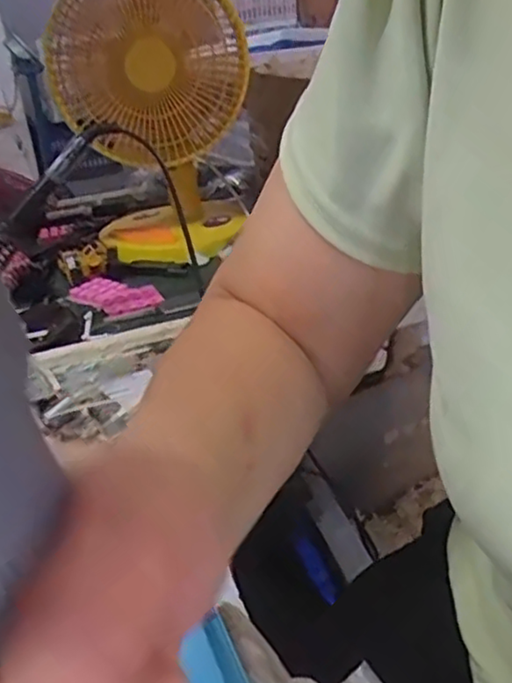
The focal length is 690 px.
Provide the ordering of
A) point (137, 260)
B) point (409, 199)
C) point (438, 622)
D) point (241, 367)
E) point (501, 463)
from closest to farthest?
point (501, 463), point (409, 199), point (241, 367), point (438, 622), point (137, 260)

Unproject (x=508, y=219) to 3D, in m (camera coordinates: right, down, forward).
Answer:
(0.083, -0.040, 0.224)

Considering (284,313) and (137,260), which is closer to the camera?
(284,313)

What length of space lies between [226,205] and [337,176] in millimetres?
722

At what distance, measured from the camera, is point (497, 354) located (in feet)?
0.766

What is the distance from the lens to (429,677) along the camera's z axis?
0.504m

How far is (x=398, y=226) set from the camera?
288 mm

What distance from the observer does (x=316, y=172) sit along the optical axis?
29.9cm

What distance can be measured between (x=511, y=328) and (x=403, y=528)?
88.5 centimetres

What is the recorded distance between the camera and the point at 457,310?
0.821ft

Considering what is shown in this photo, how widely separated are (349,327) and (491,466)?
11.5cm

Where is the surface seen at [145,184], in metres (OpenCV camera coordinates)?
(-0.179, -0.254, 1.117)

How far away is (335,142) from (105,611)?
230 millimetres

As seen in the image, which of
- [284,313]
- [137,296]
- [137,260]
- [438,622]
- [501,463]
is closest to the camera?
[501,463]

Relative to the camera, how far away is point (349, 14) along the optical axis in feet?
0.869

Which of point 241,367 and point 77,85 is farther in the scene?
point 77,85

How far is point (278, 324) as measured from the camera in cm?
34.1

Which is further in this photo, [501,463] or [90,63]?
[90,63]

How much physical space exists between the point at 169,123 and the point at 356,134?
0.543 meters

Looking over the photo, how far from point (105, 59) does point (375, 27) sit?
0.652m

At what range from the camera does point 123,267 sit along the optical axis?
2.607 feet

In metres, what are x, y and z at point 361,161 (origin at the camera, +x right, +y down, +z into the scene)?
(0.043, -0.073, 0.280)

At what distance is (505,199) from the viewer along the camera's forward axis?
224 mm
